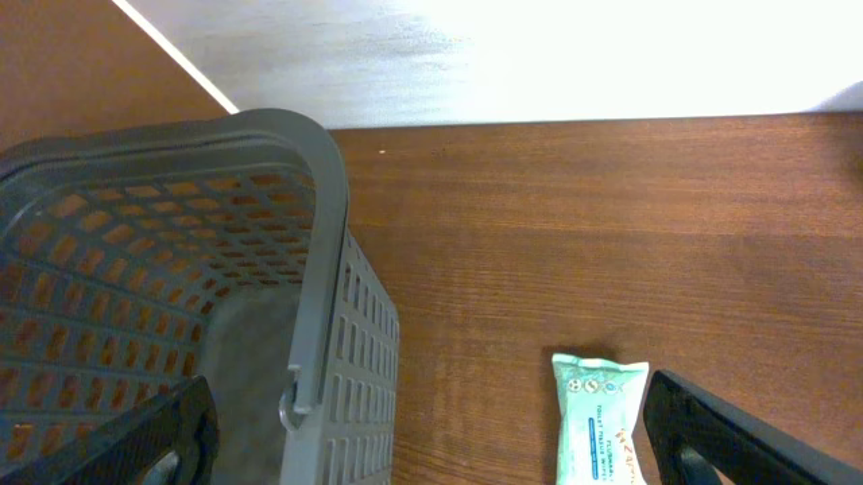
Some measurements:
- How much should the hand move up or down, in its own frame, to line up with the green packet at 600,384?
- down by 21.7 centimeters
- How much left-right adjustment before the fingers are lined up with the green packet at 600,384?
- right by 15.2 centimeters
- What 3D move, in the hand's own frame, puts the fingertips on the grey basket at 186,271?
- left by 26.0 centimeters, down by 15.6 centimeters, forward by 32.7 centimeters
